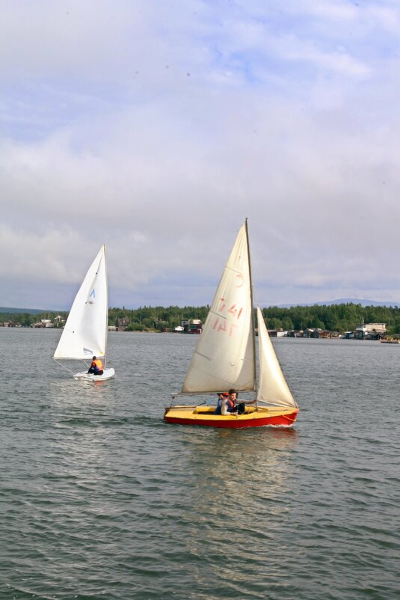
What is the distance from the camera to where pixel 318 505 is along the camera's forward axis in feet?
74.0

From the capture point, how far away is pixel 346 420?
4338 cm

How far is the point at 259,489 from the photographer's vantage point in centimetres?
2442

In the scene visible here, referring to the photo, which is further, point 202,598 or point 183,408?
point 183,408

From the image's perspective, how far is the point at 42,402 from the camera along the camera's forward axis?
153 feet

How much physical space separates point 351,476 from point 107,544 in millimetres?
12827

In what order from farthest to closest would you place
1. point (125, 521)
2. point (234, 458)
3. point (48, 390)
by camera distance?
point (48, 390) > point (234, 458) > point (125, 521)

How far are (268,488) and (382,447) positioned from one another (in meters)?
11.5

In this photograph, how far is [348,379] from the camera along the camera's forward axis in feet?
255

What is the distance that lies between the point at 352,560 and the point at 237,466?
1070 cm

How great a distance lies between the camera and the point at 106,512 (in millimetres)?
20984

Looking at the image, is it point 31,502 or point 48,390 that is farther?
point 48,390

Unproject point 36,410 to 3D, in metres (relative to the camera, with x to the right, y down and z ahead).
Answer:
(-11.42, 7.69, 42.12)

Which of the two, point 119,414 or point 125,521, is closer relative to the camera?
point 125,521

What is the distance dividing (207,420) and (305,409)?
47.3 feet

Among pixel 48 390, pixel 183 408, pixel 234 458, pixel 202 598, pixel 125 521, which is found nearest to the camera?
pixel 202 598

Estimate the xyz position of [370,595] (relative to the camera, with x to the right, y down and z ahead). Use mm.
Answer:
(4407, 7644, 15609)

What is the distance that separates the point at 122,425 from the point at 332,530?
64.8 ft

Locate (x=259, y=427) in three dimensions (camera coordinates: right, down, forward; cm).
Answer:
(363, 784, 3716)

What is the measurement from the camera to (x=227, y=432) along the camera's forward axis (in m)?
35.6

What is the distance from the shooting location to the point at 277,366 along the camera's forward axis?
36750mm

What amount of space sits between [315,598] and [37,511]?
10.1 metres

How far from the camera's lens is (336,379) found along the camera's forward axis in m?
77.2
